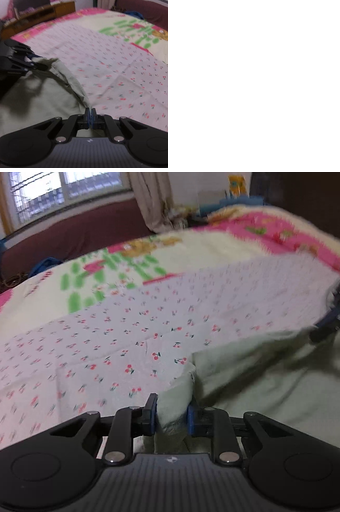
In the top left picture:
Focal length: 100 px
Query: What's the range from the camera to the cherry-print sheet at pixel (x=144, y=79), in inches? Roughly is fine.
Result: 10in or so.
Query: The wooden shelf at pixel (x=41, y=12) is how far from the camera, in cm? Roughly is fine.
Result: That's 106cm.
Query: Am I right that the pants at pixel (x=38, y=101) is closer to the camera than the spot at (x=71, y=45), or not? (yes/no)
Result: yes
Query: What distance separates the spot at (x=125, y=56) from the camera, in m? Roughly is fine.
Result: About 0.33m.
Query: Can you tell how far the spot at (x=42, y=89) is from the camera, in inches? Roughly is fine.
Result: Approximately 10in.
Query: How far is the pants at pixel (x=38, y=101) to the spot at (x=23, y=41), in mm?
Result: About 572mm.
